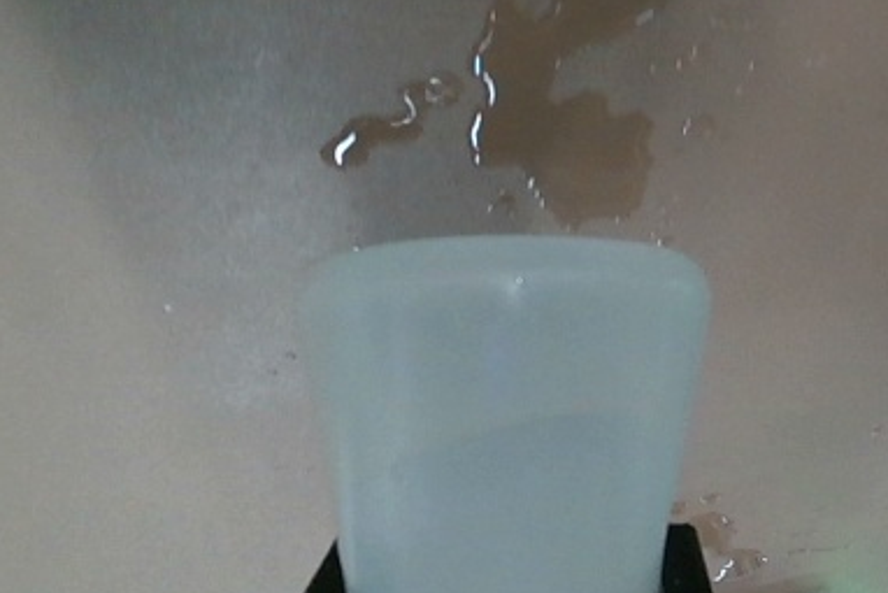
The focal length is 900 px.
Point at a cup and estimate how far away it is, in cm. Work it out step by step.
Location: (503, 377)
Endpoints: (338, 513), (668, 513)
Size in the image = 668 − 338 = 330 px
Physical size ≈ 5.2 cm
Distance = focal length × physical size / size in the image = 900 × 5.2 / 330 = 14.2 cm
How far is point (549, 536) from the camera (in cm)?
13.2
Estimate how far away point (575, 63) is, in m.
0.238
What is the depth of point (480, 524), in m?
0.129
